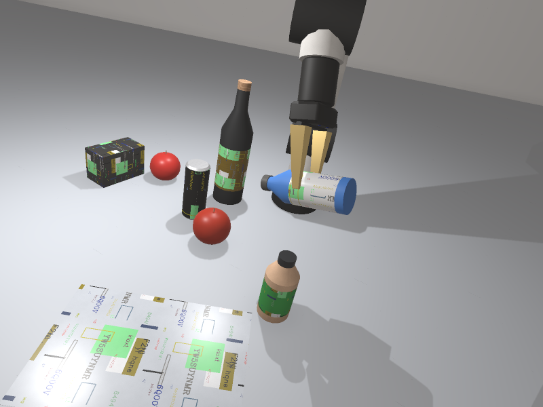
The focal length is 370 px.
Estimate, in the real 3D scene, the distance from the surface at (142, 270) to the can seen at (195, 187). Measure in inches. Just the number.
=> 8
Estimate depth: the bottle seen at (234, 150). Measure in inches. Just the number.
=> 34
I want to know how far the surface at (186, 197) is from the camera. Measure in inches. Just the number.
=> 32
I want the one farther from the camera, the can seen at (195, 187) or the surface at (195, 362).
=> can seen at (195, 187)
Can you tell how far the surface at (215, 198) is from the camera in inches? Just the number.
=> 37
How far is the surface at (197, 233) away from the bottle seen at (234, 150) in inches? Just the number.
=> 9
How far is the surface at (195, 362) away from the surface at (292, 95) in inches? Just the number.
=> 66
